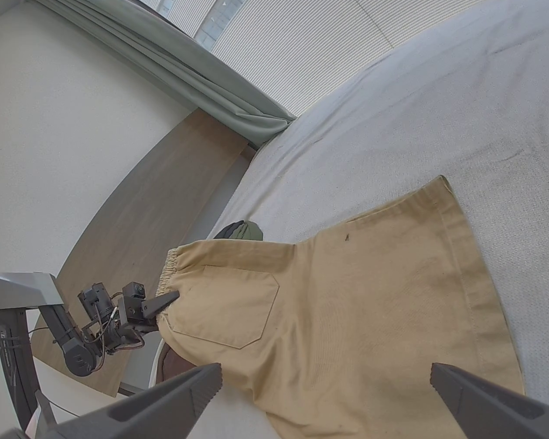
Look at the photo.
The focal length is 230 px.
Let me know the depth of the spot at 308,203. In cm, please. About 43.7 centimeters.
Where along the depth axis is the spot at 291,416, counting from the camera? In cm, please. About 17.0 centimeters.
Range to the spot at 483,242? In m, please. About 0.133 meters.
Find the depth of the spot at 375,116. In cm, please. About 44.8 centimeters.
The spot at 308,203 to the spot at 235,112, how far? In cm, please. About 103.8 centimeters.
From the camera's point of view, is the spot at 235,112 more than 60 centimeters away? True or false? True.
